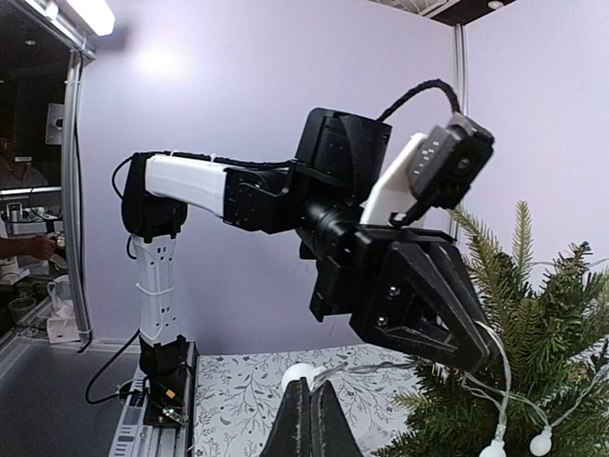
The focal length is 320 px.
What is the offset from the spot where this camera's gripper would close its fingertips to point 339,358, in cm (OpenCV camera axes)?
(7.9, 27.0, 66.0)

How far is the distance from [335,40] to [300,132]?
265 millimetres

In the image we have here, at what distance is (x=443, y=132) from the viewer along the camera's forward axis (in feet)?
0.51

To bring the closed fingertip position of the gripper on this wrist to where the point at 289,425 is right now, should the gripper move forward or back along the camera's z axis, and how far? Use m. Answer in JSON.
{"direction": "back", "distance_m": 0.026}

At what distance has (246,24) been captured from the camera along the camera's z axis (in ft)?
2.20

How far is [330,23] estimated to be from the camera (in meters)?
0.72

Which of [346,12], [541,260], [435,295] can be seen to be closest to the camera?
[435,295]

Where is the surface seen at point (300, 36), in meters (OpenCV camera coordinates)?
(-0.015, -0.470, 0.708)

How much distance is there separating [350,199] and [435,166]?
0.09 metres

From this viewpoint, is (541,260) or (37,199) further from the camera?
(37,199)

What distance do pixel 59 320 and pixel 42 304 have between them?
0.31 metres

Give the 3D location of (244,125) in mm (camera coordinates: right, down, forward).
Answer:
(-144, -235, 717)

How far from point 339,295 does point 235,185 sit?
0.541ft

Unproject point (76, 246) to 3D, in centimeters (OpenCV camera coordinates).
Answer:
(-55.0, 4.5, 64.3)

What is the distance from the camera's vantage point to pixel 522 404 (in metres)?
0.16

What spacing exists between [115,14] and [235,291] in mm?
769

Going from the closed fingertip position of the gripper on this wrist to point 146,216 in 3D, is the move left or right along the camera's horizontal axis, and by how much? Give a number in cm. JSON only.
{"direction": "left", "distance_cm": 23.0}

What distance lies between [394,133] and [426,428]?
0.73 m

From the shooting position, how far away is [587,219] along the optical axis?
47.8 cm

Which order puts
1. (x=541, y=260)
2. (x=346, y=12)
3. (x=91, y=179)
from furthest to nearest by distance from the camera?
(x=346, y=12) > (x=91, y=179) > (x=541, y=260)

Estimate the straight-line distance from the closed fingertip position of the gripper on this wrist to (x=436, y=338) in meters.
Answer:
0.10

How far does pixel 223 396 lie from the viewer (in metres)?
0.58

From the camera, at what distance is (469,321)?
144mm

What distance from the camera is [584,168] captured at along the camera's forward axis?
0.48m

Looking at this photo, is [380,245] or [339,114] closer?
[380,245]

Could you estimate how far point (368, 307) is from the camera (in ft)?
0.61

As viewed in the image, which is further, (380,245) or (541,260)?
(541,260)
